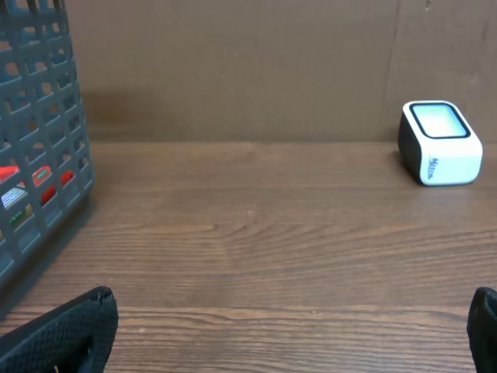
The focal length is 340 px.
Question for the scene: gripper goes 90 centimeters ahead in its facing direction — is the small white scanner still beyond it? Return JSON.
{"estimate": false}
Is the gap between the fingertips and the basket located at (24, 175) smaller than 70 centimeters? Return JSON.
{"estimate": true}
Do I correct left or right to get aligned with the small white scanner? Return JSON.
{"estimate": "right"}
